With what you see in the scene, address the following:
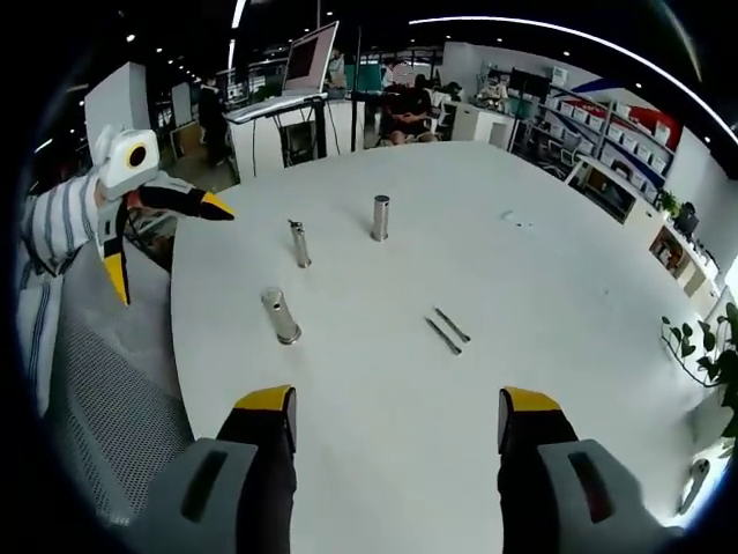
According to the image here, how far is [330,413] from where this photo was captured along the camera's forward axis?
0.187 meters

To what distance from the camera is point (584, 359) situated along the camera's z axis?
208mm

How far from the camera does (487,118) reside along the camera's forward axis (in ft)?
8.639

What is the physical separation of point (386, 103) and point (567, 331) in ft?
7.316

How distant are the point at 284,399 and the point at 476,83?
601.2 cm

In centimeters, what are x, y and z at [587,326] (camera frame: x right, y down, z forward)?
(31.1, 7.0, 24.1)

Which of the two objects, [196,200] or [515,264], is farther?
[515,264]

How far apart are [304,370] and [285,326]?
0.045m

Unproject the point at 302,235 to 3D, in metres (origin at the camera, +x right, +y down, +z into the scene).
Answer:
(-0.078, -0.048, 0.274)

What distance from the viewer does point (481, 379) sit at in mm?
207

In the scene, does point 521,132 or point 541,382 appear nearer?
point 541,382

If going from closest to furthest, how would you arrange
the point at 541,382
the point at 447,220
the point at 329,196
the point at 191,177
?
the point at 541,382, the point at 447,220, the point at 329,196, the point at 191,177

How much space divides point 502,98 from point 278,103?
4432 mm

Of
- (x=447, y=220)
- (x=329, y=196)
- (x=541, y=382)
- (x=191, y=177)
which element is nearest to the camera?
(x=541, y=382)

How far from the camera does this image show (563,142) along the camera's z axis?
3.031m

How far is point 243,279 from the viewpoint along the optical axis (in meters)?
0.294

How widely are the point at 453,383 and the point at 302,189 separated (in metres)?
0.444

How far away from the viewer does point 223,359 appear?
0.215m

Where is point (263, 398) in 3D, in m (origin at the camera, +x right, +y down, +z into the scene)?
(-0.045, 0.050, 0.087)

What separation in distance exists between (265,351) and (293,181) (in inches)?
15.82

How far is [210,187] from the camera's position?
233.4 centimetres

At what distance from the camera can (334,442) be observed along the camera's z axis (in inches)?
6.63

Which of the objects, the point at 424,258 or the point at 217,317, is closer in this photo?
the point at 217,317
